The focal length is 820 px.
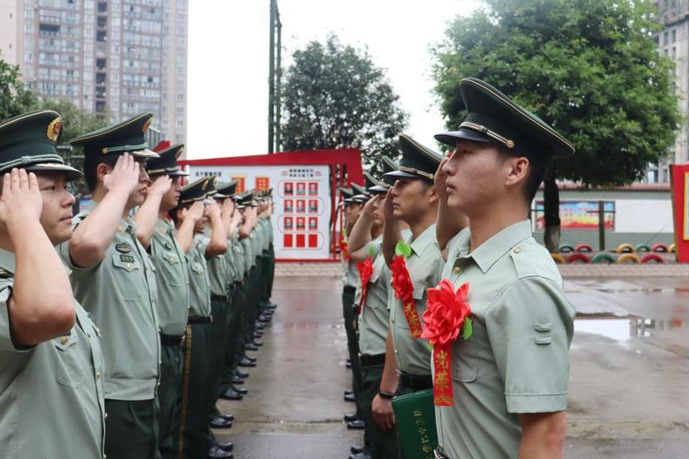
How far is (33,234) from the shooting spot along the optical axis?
79.8 inches

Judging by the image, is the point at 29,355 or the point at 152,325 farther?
the point at 152,325

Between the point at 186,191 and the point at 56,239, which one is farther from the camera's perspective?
the point at 186,191

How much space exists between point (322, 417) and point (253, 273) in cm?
435

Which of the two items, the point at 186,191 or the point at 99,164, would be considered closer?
the point at 99,164

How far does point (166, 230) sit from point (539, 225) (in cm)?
2850

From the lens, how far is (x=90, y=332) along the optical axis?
2.40 metres

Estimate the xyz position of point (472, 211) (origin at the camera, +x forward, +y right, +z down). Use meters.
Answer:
(2.29, 0.36, -0.05)

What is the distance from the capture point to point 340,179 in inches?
764

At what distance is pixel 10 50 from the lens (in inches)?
2713

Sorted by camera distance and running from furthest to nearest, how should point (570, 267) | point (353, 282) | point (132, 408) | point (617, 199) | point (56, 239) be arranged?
1. point (617, 199)
2. point (570, 267)
3. point (353, 282)
4. point (132, 408)
5. point (56, 239)

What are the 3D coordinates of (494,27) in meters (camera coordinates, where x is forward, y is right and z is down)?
(22.46, 4.11, -5.53)

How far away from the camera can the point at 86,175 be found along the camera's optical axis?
3.63m

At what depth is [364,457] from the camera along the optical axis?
5588mm

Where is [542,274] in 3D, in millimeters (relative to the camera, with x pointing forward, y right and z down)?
(2044, 492, 111)

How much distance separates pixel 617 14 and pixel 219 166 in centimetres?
1162

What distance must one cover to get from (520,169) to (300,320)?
34.7 feet

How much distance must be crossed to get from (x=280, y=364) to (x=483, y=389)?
23.7 feet

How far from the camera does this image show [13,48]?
6966 centimetres

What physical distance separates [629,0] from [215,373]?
20140 mm

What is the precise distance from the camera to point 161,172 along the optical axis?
4579 mm

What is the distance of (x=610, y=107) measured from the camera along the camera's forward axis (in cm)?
2125

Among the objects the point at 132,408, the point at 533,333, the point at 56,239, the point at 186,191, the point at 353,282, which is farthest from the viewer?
the point at 353,282
